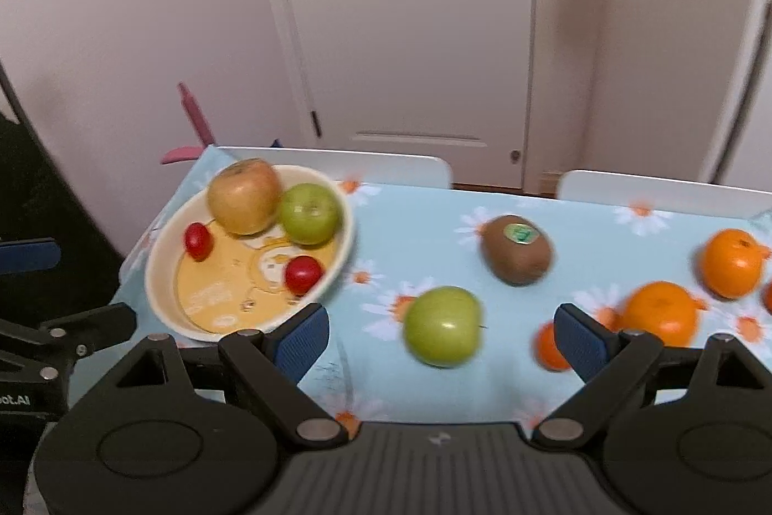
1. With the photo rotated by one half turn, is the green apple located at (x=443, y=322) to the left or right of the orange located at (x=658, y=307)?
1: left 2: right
2
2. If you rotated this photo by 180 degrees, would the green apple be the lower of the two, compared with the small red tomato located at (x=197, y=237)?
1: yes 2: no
2
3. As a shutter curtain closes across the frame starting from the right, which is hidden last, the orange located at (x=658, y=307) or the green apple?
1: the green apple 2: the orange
1
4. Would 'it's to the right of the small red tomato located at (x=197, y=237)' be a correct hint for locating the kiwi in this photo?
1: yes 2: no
1
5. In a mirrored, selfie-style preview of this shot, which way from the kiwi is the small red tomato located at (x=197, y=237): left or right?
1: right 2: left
1
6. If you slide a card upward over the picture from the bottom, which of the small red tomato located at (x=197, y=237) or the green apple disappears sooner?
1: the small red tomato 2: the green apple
2
